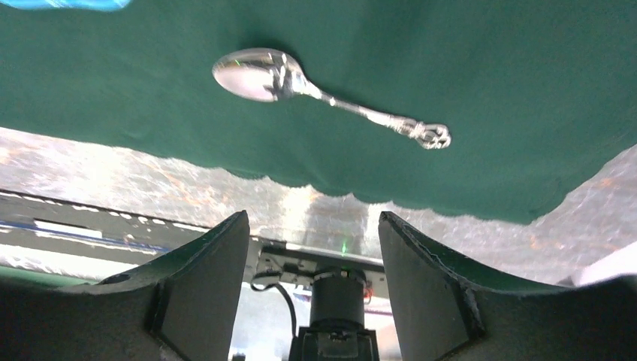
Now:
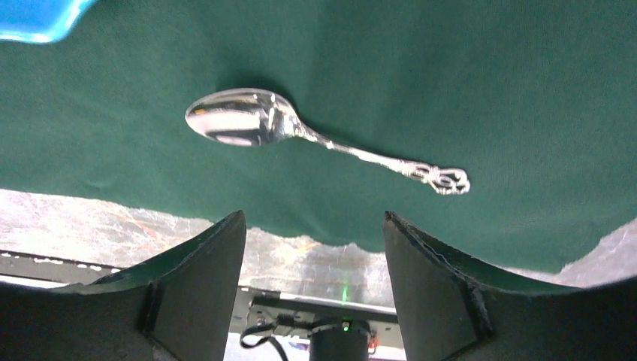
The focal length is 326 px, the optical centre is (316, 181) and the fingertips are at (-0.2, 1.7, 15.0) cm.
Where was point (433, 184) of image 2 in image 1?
[418, 139]
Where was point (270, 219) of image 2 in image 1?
[278, 168]
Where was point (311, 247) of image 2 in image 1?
[314, 198]
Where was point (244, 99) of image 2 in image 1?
[261, 58]
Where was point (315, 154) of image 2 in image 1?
[319, 109]
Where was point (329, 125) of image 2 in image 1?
[331, 83]
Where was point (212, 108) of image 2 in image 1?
[234, 66]
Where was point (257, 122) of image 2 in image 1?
[271, 79]
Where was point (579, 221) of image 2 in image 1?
[546, 176]
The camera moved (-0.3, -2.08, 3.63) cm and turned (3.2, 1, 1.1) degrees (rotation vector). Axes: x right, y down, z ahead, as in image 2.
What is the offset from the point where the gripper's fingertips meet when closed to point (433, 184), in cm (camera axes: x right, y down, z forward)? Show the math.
In image 1: (418, 139)
Lens distortion: small
With the camera's turn undone = (418, 139) rotated by (-3.2, -1, -1.1) degrees = (411, 156)
Parallax in y = 156 - 184 = -28 px
Pixels from centre = 156 - 181 = -25 px
Depth = (focal length · move down - pixels from centre · move ahead) / parallax = (326 · (-2.08) - (-25) · 3.63) / (-28) = (-678.08 - (-90.75)) / (-28) = -587.33 / (-28) = 21.0 cm
Right of the camera = (x - centre x) · depth / focal length = (433 - 316) · 21.0 / 326 = 7.5 cm
Down from the camera = (y - centre y) · depth / focal length = (184 - 181) · 21.0 / 326 = 0.2 cm
Offset = (right, down, depth) - fingertips = (7.5, 0.2, 21.0) - (-0.2, 1.7, 15.0) = (7.7, -1.5, 6.0) cm
Between the fingers? no
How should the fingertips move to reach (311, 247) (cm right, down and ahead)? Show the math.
In image 1: (314, 198)
Lens distortion: small
With the camera's turn undone = (314, 198) rotated by (-3.2, -1, -1.1) degrees = (309, 216)
Parallax in y = 216 - 247 = -31 px
Pixels from centre = 216 - 181 = 35 px
Depth = (focal length · move down - pixels from centre · move ahead) / parallax = (326 · (-2.08) - 35 · 3.63) / (-31) = (-678.08 - 127.05) / (-31) = -805.13 / (-31) = 26.0 cm
Right of the camera = (x - centre x) · depth / focal length = (311 - 316) · 26.0 / 326 = -0.4 cm
Down from the camera = (y - centre y) · depth / focal length = (247 - 181) · 26.0 / 326 = 5.3 cm
Offset = (right, down, depth) - fingertips = (-0.4, 5.3, 26.0) - (-0.2, 1.7, 15.0) = (-0.2, 3.6, 11.0) cm
Between the fingers? no
